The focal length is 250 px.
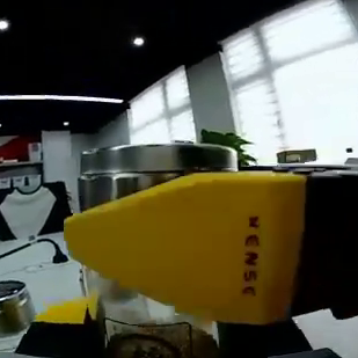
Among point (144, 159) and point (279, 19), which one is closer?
point (144, 159)

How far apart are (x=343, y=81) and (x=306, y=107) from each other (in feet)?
1.63

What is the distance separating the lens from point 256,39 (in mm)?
2455

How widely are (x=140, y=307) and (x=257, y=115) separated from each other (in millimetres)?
2778

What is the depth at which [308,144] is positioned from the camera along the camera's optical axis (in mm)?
2174

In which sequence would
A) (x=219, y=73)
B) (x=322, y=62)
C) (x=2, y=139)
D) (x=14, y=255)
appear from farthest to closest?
(x=2, y=139), (x=219, y=73), (x=322, y=62), (x=14, y=255)

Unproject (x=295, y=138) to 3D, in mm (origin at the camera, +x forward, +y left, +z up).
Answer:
(2277, -1186, 424)

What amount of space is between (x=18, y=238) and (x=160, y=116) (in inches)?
127.77

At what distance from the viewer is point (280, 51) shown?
7.420ft

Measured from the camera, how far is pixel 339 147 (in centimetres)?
192.6

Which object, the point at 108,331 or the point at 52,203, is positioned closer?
the point at 108,331

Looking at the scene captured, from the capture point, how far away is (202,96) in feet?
10.22

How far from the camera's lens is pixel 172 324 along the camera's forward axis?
71 mm

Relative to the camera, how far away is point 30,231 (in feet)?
3.29

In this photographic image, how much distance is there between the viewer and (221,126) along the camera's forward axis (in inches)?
114.84

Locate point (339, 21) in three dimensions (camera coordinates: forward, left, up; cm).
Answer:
(167.2, -164.9, 161.3)

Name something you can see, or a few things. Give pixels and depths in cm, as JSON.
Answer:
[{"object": "seasoning bottle", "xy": [154, 316], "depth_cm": 7.1}]

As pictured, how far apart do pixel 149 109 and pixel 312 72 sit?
2.73 metres
